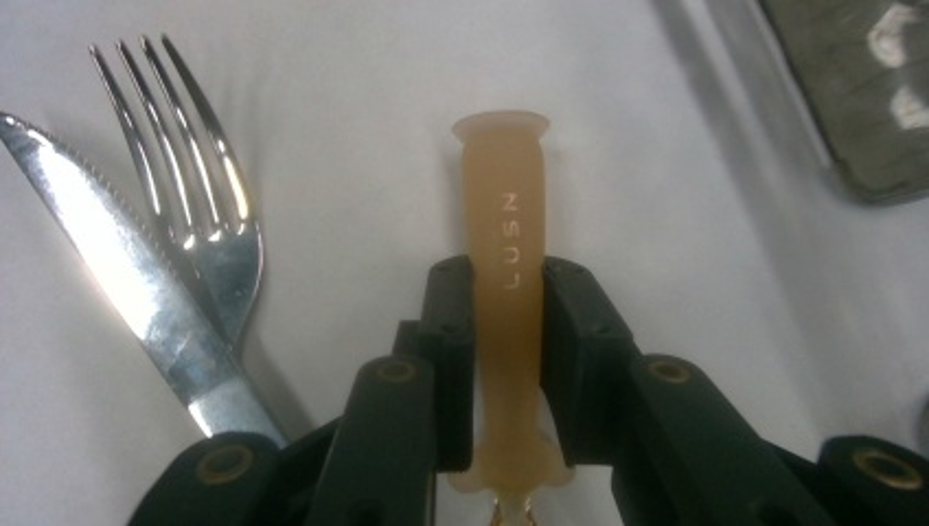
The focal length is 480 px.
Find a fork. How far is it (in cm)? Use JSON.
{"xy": [207, 231], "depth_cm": 11.4}
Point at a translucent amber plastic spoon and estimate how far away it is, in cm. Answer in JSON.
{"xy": [518, 459], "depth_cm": 8.7}
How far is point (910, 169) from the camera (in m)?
0.099
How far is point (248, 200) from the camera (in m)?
0.115
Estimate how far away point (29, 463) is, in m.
0.110
